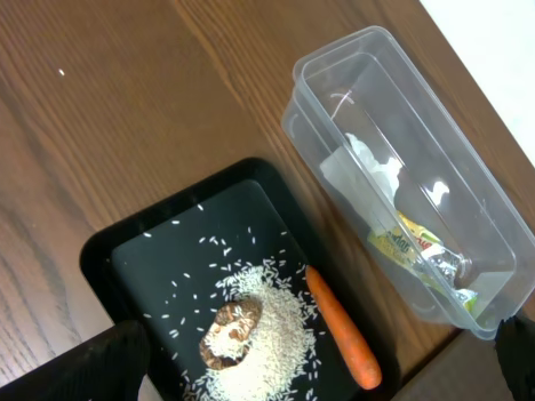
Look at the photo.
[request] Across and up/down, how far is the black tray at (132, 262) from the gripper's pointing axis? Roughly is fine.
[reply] 18 centimetres to the left, 12 centimetres down
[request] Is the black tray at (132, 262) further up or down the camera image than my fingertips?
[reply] up
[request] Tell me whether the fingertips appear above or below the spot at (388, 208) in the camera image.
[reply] below
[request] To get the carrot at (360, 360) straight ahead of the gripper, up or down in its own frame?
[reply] down
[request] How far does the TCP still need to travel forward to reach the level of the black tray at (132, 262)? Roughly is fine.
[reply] 21 centimetres
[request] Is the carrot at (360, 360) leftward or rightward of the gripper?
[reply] right
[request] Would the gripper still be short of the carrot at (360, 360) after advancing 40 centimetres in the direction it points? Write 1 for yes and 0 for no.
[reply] 0
